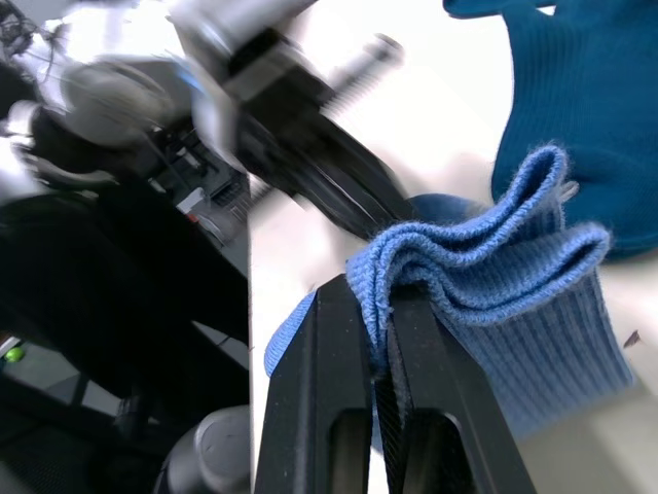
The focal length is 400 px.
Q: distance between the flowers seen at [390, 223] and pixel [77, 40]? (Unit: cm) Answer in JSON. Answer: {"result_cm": null}
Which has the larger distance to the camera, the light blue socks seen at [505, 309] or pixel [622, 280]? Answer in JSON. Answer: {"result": "pixel [622, 280]"}
